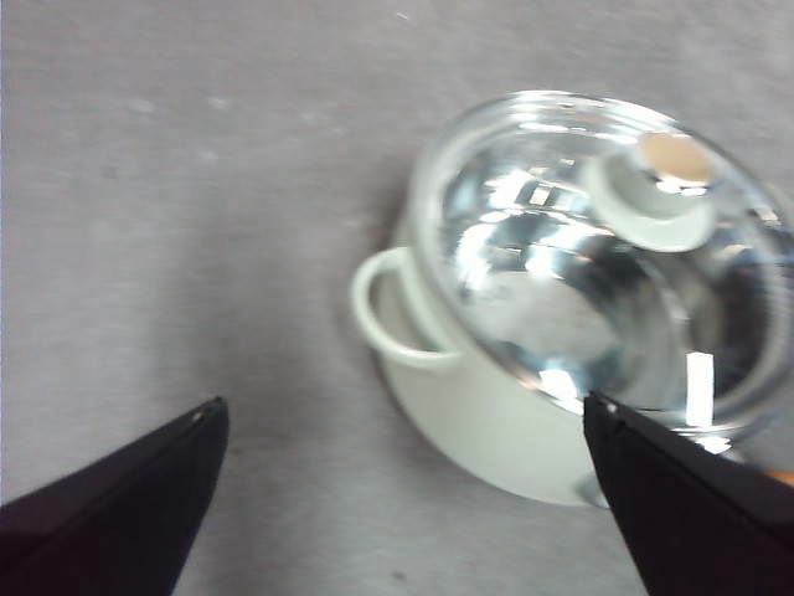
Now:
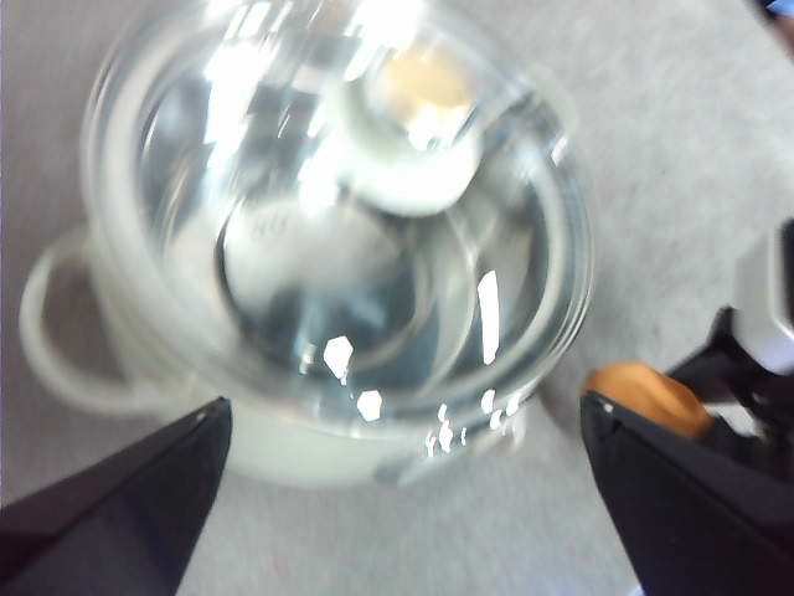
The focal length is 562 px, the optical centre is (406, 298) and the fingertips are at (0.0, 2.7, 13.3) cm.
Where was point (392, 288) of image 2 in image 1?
[601, 352]
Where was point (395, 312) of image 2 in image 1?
[601, 371]
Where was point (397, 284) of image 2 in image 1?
[606, 349]
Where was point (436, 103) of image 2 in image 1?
[684, 170]
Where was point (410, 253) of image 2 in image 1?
[620, 326]
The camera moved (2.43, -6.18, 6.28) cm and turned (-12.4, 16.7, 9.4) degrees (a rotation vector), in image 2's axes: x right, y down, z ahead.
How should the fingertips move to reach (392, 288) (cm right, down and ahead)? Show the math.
In image 1: (601, 352)
Lens distortion: small
Without the rotation = (601, 352) rotated by (12.4, -16.7, -9.4) degrees = (427, 212)
Shift in y = 212 − 288 = -76 px
Pixels from centre = 212 − 298 = -86 px
Depth = (focal length × move down − pixels from centre × move ahead) ÷ shift = (562 × (-6.18) − (-86) × 6.28) ÷ (-76) = (-3473.16 − (-540.08)) ÷ (-76) = -2933.08 ÷ (-76) = 38.6 cm
Right of the camera = (x − centre x) × depth ÷ focal length = (392 − 406) × 38.6 ÷ 562 = -1.0 cm
Down from the camera = (y − centre y) × depth ÷ focal length = (288 − 298) × 38.6 ÷ 562 = -0.7 cm
Offset = (right, down, depth) − fingertips = (-1.0, -0.7, 38.6) − (0.0, 2.7, 13.3) = (-1.0, -3.4, 25.3) cm
Between the fingers? no
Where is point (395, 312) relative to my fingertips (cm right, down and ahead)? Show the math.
In image 1: (601, 371)
Lens distortion: small
Without the rotation = (601, 371) rotated by (12.4, -16.7, -9.4) degrees = (429, 230)
Shift in y = 230 − 312 = -82 px
Pixels from centre = 230 − 298 = -68 px
Depth = (focal length × move down − pixels from centre × move ahead) ÷ shift = (562 × (-6.18) − (-68) × 6.28) ÷ (-82) = (-3473.16 − (-427.04)) ÷ (-82) = -3046.12 ÷ (-82) = 37.1 cm
Right of the camera = (x − centre x) × depth ÷ focal length = (395 − 406) × 37.1 ÷ 562 = -0.7 cm
Down from the camera = (y − centre y) × depth ÷ focal length = (312 − 298) × 37.1 ÷ 562 = 0.9 cm
Offset = (right, down, depth) − fingertips = (-0.7, 0.9, 37.1) − (0.0, 2.7, 13.3) = (-0.7, -1.8, 23.8) cm
Between the fingers? no
